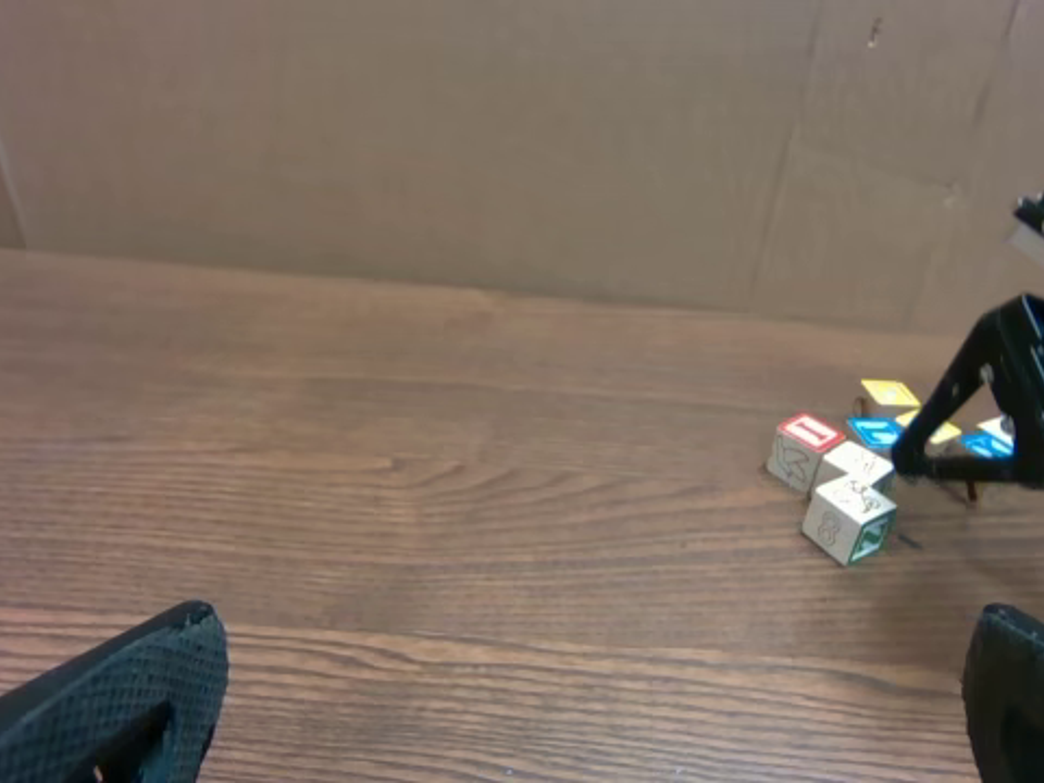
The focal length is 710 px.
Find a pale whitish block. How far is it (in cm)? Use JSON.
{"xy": [851, 514], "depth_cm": 34.8}
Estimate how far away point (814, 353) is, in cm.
57.1
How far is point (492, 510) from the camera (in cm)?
36.9
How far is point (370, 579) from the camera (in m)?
0.321
